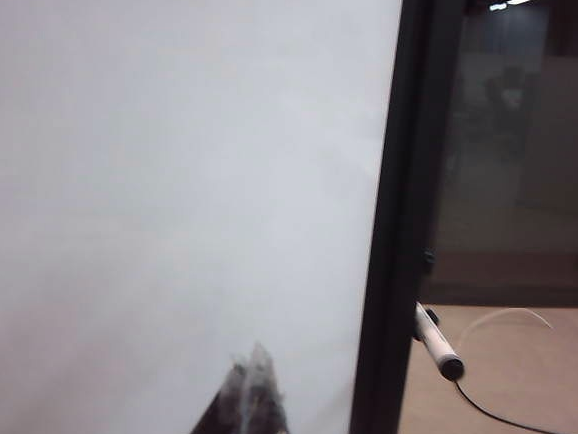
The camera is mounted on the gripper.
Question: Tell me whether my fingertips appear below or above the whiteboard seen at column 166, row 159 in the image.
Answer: The fingertips appear below the whiteboard seen at column 166, row 159 in the image.

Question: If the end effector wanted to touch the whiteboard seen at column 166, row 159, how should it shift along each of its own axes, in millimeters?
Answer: In the gripper's frame, the offset from the fingertips to the whiteboard seen at column 166, row 159 is 79 millimeters left, 57 millimeters down and 211 millimeters forward.

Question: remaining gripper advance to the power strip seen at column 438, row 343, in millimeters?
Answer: Roughly 149 millimeters.

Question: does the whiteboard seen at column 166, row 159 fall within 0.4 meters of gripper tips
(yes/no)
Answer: Yes.

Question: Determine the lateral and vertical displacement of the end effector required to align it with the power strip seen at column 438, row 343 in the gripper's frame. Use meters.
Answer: It's 0.105 meters right and 0.161 meters down in the gripper's frame.

